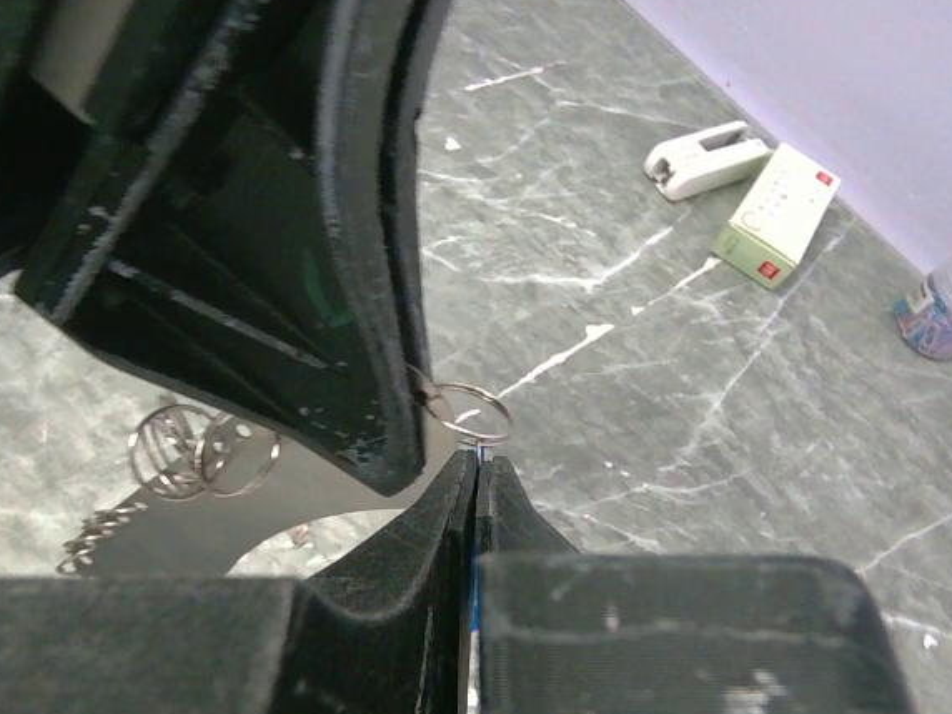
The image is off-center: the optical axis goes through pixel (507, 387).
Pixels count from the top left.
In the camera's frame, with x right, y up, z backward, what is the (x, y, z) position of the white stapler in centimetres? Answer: (14.7, 17.0, -48.8)
